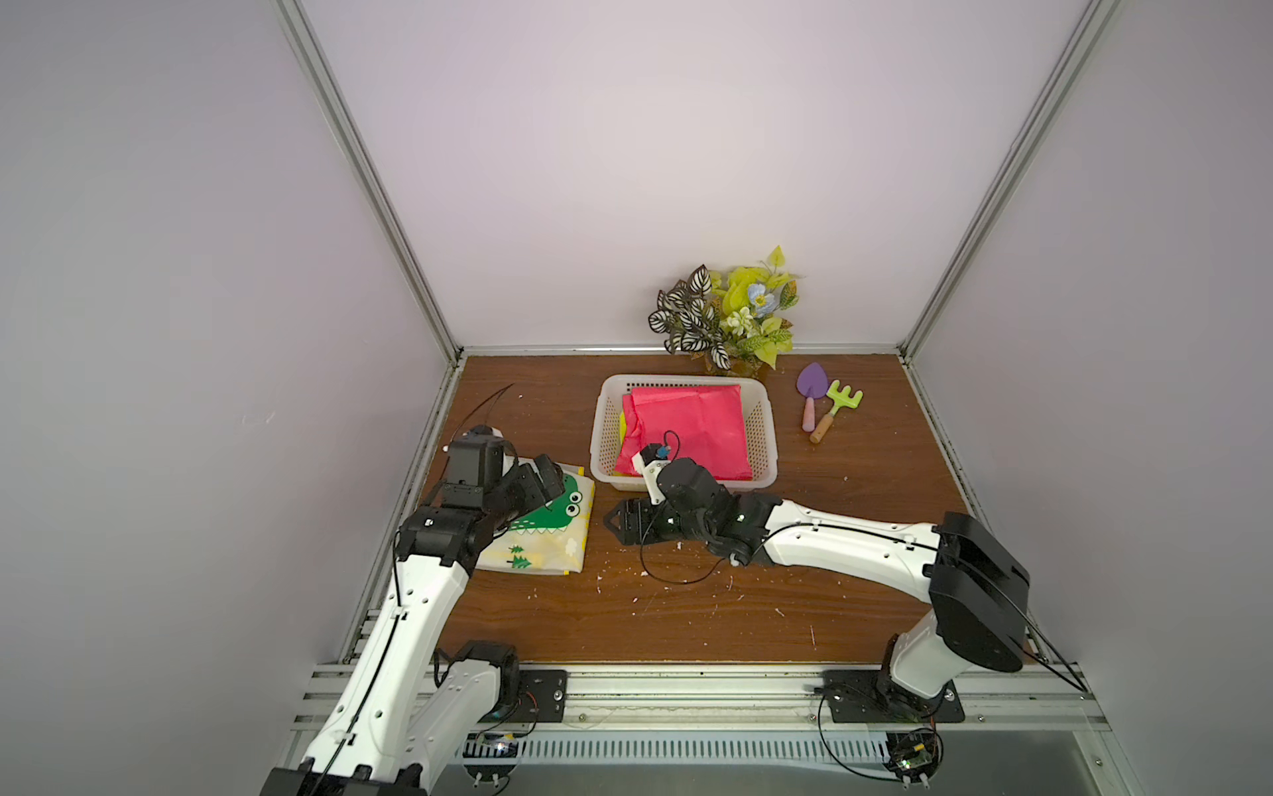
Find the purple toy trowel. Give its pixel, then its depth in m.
(812, 382), 1.159 m
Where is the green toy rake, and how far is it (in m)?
(839, 397), 1.134 m
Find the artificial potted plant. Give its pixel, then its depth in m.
(736, 320), 0.960 m
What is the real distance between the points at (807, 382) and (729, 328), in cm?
30.4
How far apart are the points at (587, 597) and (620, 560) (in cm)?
8.7
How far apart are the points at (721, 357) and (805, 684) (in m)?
0.566
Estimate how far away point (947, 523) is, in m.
0.471
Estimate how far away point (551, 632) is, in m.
0.826
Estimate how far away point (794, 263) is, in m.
1.048
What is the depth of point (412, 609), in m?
0.459
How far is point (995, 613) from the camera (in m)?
0.434
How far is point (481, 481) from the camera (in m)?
0.573
